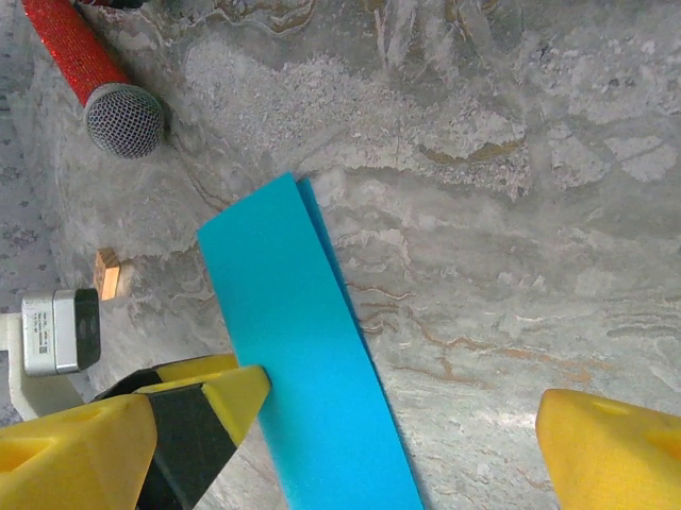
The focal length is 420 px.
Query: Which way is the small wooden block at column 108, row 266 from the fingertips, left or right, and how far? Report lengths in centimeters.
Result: Left: 25 centimeters.
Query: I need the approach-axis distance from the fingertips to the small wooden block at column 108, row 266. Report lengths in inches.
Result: 13 inches.
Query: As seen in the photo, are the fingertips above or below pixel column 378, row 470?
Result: In the photo, the fingertips are above pixel column 378, row 470.
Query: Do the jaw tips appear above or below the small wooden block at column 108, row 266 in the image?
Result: The jaw tips appear below the small wooden block at column 108, row 266 in the image.
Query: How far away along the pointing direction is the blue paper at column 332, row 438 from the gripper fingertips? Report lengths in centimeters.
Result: 9 centimeters.
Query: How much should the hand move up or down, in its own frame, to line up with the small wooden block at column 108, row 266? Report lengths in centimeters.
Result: Down: 13 centimeters.
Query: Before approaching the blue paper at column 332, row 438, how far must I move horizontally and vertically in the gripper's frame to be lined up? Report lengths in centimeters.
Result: Left: 1 centimeter, down: 11 centimeters.
